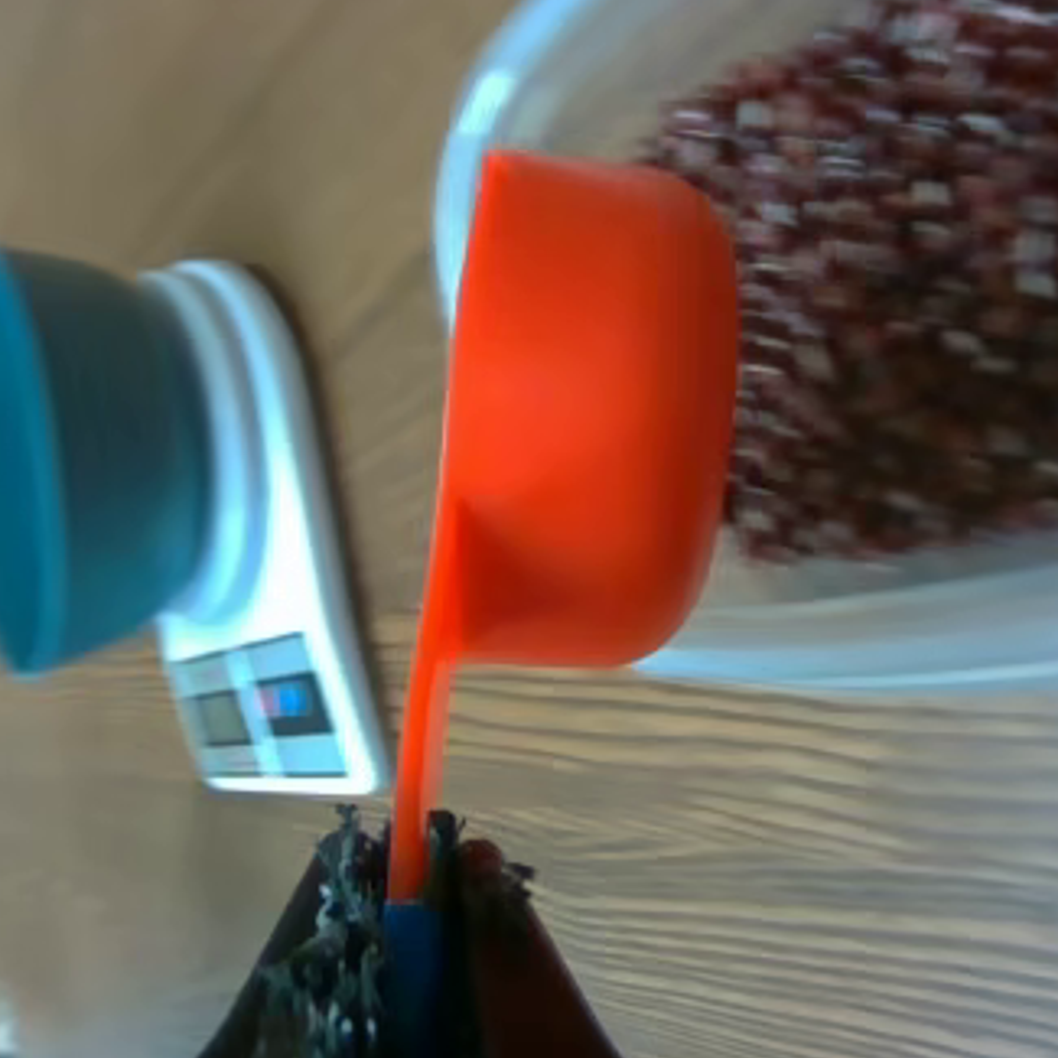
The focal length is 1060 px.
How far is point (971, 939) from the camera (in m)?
0.21
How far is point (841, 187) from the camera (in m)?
0.18
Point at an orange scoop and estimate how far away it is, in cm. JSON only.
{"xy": [597, 307], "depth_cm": 10.8}
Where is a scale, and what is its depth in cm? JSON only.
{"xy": [258, 623], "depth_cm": 41.1}
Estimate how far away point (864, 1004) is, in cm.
23.0
